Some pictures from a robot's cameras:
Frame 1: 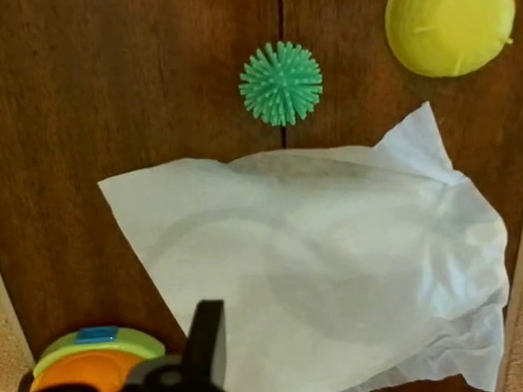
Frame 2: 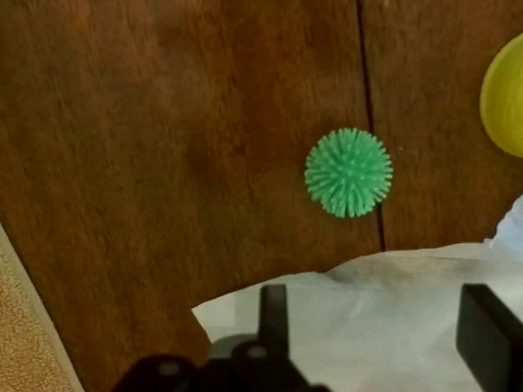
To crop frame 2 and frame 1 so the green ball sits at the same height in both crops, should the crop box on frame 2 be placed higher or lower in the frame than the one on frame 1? lower
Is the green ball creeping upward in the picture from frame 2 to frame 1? yes
